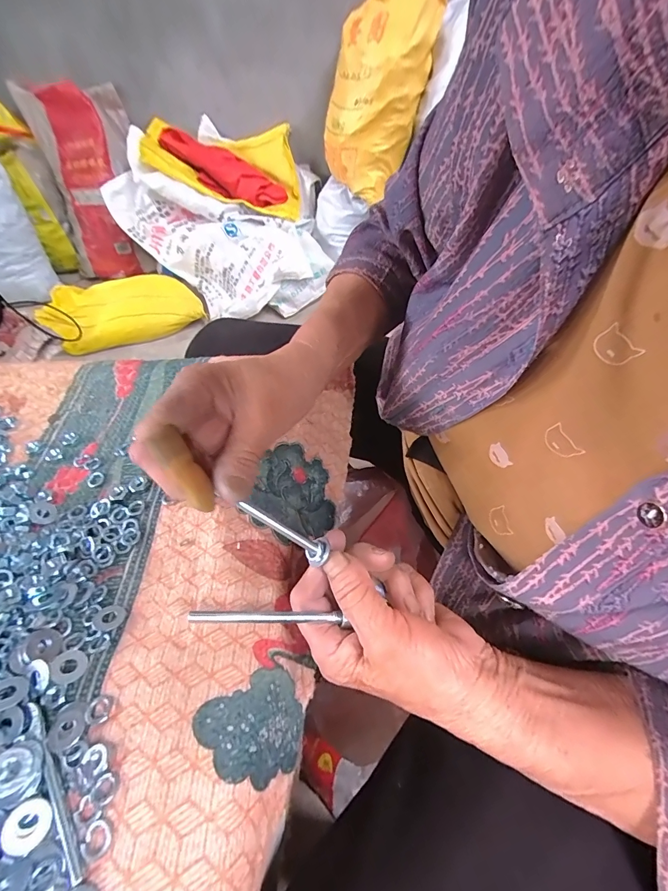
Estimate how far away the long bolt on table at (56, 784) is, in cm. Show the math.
Opposite edges: (33, 704), (78, 884)
Real span ≈ 9.2 cm
Span in the image = √((78 - 33)² + (884 - 704)²) = 186 px
Focal length ≈ 380 px
Depth = focal length × real span / span in the image = 380 × 9.2 / 186 = 18.8 cm
